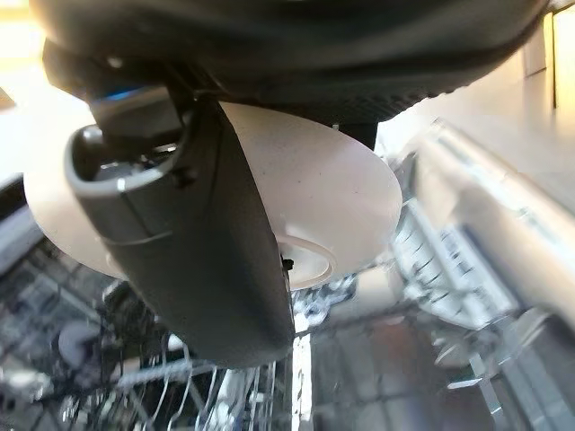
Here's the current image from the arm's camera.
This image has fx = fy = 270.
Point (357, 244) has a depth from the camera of 11.3 centimeters.
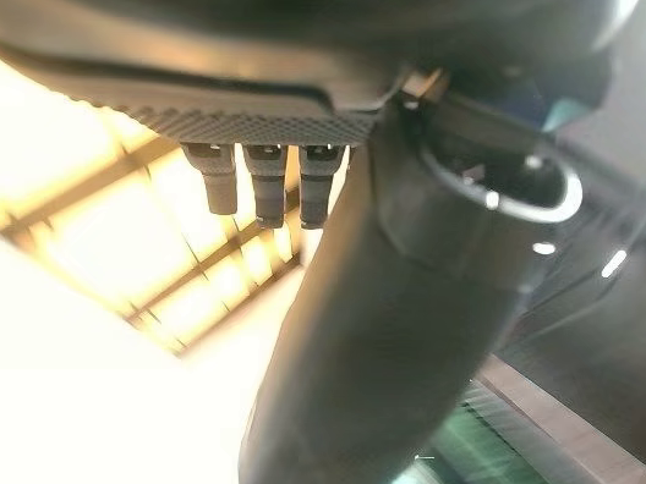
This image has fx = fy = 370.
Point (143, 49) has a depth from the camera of 5.1 centimeters.
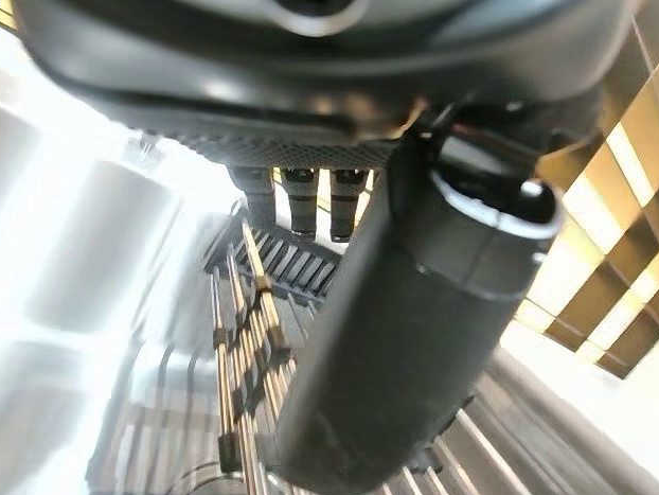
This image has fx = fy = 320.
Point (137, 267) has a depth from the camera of 32.6 centimeters.
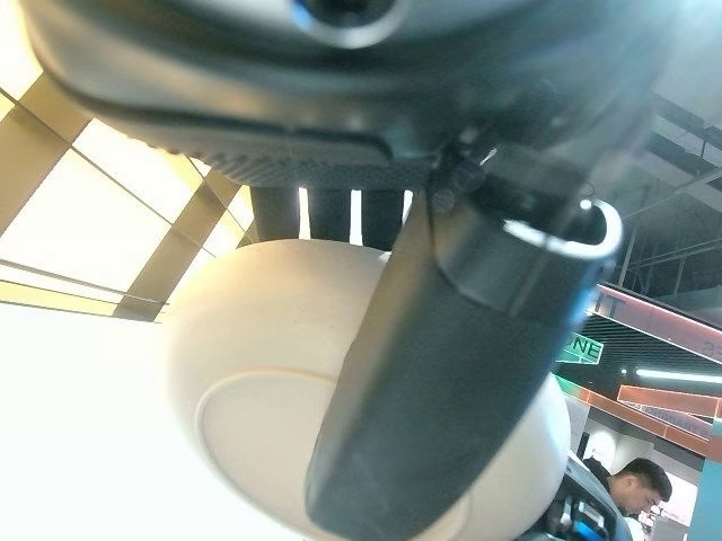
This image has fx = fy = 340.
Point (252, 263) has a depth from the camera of 9.9 centimeters.
